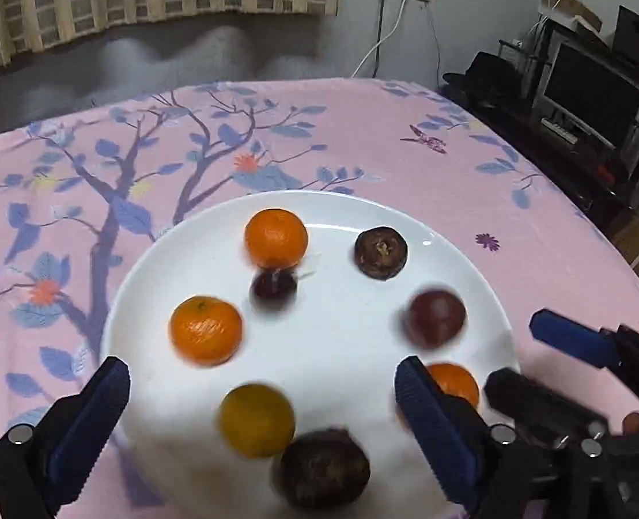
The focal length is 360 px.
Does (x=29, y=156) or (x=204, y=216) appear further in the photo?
(x=29, y=156)

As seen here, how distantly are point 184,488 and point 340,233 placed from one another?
214 mm

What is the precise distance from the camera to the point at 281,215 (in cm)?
24.7

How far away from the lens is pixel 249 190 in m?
0.318

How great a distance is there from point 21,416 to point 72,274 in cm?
11.9

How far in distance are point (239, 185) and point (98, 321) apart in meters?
0.178

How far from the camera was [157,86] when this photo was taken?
0.779 m

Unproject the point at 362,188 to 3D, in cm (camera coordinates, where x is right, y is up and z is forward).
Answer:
(4.4, 7.2, 35.4)

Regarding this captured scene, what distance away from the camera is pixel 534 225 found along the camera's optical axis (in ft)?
1.160

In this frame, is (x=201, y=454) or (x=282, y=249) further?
(x=282, y=249)

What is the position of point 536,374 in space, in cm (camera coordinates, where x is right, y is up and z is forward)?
(17.4, -8.6, 22.9)

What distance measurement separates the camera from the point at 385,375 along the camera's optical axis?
0.694ft

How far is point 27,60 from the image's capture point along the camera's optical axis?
1.752 feet

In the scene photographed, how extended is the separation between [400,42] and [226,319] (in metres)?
1.138

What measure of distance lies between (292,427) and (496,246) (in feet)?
0.883

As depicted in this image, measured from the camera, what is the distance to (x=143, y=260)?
210mm

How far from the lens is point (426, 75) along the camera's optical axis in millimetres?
1106

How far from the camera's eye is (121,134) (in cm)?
35.9

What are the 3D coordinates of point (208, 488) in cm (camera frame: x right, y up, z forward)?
(-4.9, -11.0, 13.8)

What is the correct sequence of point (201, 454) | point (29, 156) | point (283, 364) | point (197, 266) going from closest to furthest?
1. point (201, 454)
2. point (283, 364)
3. point (197, 266)
4. point (29, 156)

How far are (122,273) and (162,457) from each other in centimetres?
14.8

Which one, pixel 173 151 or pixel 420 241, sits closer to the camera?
pixel 420 241

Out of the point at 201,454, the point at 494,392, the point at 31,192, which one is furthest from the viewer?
the point at 31,192
